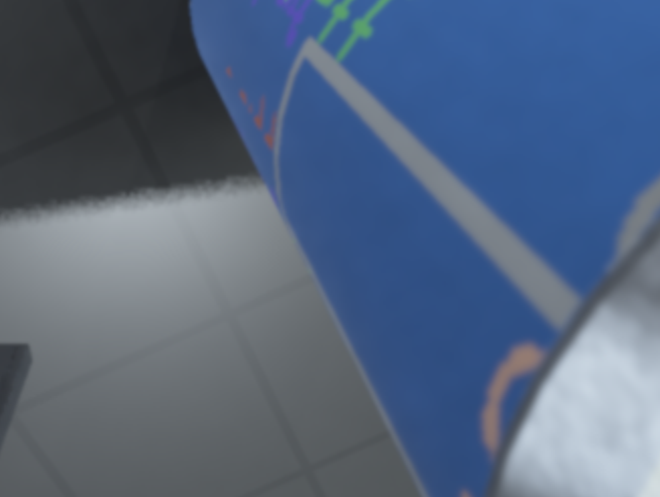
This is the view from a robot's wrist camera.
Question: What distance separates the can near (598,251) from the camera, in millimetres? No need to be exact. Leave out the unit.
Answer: 39

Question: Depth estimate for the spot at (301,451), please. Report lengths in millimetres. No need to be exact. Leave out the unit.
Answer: 218

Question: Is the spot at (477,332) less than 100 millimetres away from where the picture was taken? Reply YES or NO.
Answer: YES.

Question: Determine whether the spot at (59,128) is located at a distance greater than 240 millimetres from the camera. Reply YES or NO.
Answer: NO.

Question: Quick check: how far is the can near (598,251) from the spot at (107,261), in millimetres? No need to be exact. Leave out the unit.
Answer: 149

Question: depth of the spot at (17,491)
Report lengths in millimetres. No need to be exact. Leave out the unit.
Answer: 198

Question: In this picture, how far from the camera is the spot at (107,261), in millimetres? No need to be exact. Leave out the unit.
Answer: 174

